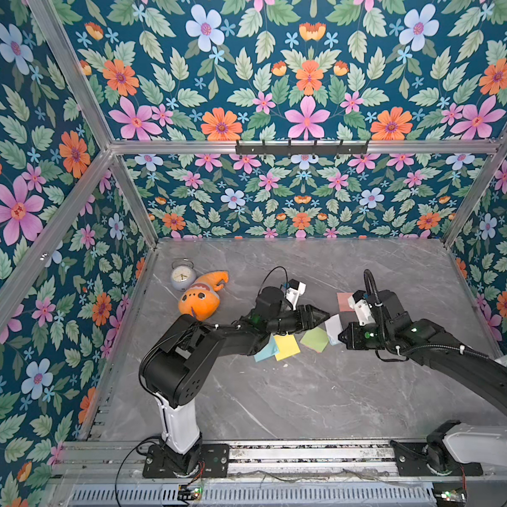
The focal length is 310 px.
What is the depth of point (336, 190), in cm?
109.8
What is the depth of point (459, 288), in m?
1.092
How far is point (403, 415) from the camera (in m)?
0.824
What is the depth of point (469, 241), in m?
1.144
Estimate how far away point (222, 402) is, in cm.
84.4
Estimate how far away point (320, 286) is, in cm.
109.1
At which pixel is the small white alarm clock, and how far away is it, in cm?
(183, 276), 106.4 cm
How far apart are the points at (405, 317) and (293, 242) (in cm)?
64.0
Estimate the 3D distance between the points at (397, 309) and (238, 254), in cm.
68.8
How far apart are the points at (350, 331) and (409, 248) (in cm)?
61.3
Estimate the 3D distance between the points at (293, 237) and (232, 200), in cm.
29.0
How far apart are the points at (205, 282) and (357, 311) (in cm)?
50.9
